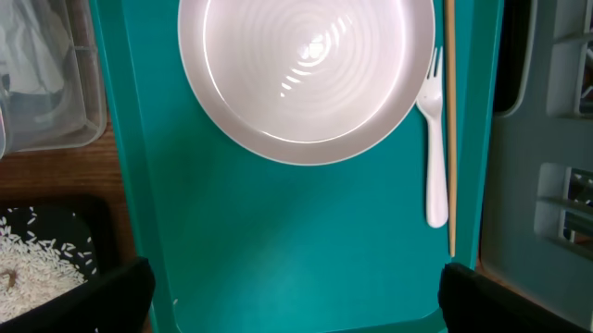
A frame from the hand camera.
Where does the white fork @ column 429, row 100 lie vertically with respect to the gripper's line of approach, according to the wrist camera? That's 1.2 cm up, gripper frame.
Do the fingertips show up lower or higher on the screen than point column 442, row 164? The fingertips are lower in the photo.
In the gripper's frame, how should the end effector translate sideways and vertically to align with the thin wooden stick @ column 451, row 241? Go 15.1 cm right and 12.2 cm down.
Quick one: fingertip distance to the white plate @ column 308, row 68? Around 18.0 cm to the white plate @ column 308, row 68.
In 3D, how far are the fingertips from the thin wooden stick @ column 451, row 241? 25.2 cm, roughly.
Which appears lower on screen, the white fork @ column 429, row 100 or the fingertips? In the photo, the fingertips appear lower than the white fork @ column 429, row 100.
